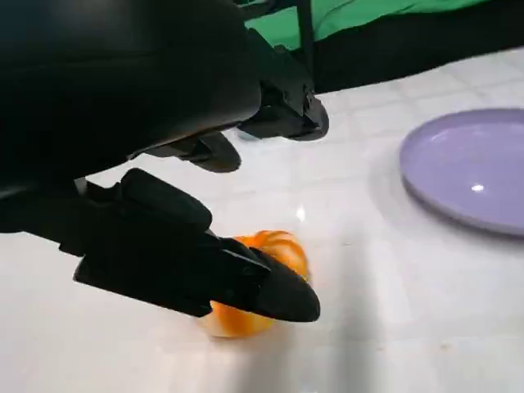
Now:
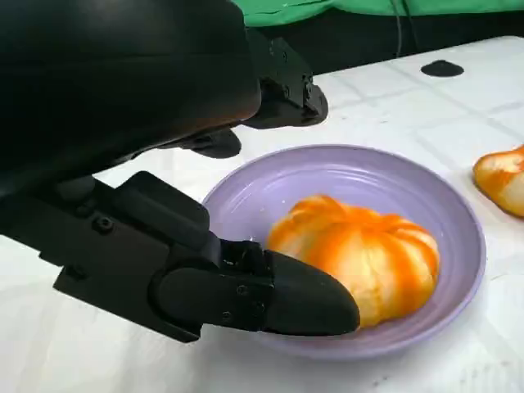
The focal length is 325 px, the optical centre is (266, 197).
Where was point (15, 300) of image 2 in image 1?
[262, 197]
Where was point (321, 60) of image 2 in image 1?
[478, 44]
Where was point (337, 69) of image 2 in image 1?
[493, 52]
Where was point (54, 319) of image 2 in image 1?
[293, 209]
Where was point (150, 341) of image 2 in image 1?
[365, 226]
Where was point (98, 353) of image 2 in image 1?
[330, 228]
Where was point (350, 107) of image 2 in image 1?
[508, 86]
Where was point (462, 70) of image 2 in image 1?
out of view
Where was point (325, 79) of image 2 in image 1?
[480, 61]
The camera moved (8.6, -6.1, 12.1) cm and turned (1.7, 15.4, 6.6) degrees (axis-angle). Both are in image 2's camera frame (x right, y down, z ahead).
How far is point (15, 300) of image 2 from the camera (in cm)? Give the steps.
Same point in image 1: (262, 197)
Lens distortion: small
Corrected for the turn = (262, 197) rotated by (-1.7, -15.4, -6.6) degrees = (173, 213)
Disparity in x = 173 - 15 = 158 px
Pixels from centre = 173 - 266 = -93 px
Depth = (focal length · move right - pixels from centre · move ahead) / disparity = (325 · 8.6 - (-93) · 12.1) / 158 = (2795 - (-1125.3)) / 158 = 3920.3 / 158 = 24.8 cm
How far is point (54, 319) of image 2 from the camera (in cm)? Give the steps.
Same point in image 1: (293, 209)
Lens distortion: small
Corrected for the turn = (293, 209) rotated by (-1.7, -15.4, -6.6) degrees = (207, 221)
Disparity in x = 207 - 54 = 153 px
Pixels from centre = 207 - 266 = -59 px
Depth = (focal length · move right - pixels from centre · move ahead) / disparity = (325 · 8.6 - (-59) · 12.1) / 153 = (2795 - (-713.9)) / 153 = 3508.9 / 153 = 22.9 cm
